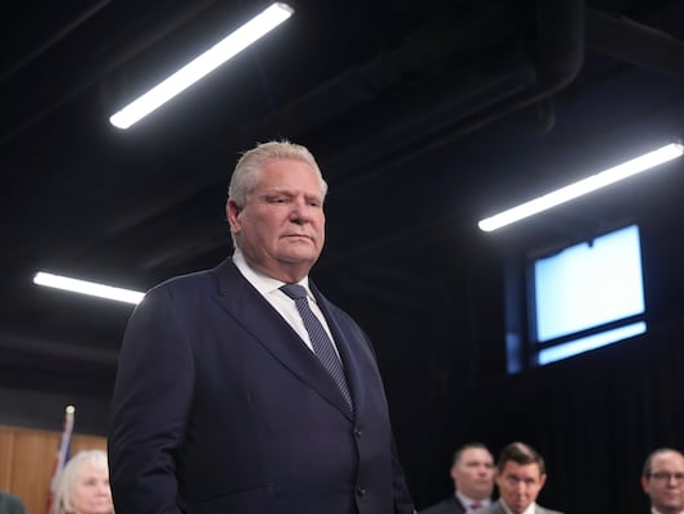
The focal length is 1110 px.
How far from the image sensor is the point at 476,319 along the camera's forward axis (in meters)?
9.64

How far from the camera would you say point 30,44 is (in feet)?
18.8

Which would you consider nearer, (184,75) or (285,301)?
(285,301)

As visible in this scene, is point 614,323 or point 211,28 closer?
point 211,28

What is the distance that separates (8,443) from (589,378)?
4.99m

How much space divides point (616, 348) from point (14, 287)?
4.62 meters

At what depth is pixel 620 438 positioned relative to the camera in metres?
7.82

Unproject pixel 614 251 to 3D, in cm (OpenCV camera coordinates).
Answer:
(210, -4, 857)

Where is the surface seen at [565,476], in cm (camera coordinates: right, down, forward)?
(164, 161, 818)

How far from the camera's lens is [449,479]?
9.20m

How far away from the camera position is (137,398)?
1712mm

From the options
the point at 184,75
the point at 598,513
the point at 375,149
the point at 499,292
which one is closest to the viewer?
the point at 184,75

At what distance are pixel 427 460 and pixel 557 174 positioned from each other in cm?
322

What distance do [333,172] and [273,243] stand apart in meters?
4.92

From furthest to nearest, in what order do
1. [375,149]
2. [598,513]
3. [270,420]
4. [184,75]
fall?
[598,513] → [375,149] → [184,75] → [270,420]

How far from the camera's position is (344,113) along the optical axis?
22.1 ft

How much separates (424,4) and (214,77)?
1584 mm

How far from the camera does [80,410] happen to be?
1037cm

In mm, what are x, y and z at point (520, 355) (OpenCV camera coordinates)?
(1497, 824, 9314)

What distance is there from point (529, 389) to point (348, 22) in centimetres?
338

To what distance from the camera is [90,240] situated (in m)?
7.99

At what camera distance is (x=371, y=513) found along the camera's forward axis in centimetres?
174
